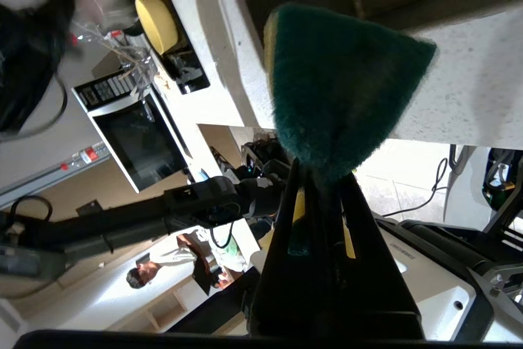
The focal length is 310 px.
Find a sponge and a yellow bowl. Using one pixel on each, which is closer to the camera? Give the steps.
Sponge: at (347, 67), depth ≈ 9.3 cm
Yellow bowl: at (154, 13), depth ≈ 67.0 cm
Depths: 9.3 < 67.0
Closer: sponge
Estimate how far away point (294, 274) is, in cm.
8.3
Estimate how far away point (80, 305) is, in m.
2.790
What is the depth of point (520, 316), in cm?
35.4
